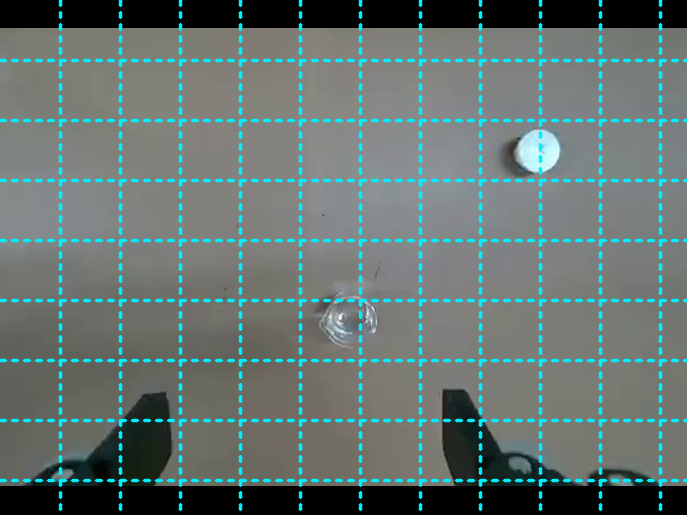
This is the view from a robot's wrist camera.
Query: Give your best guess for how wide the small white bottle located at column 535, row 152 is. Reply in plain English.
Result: Approximately 5.8 cm.
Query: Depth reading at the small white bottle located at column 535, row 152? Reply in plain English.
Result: Somewhere near 55.6 cm.
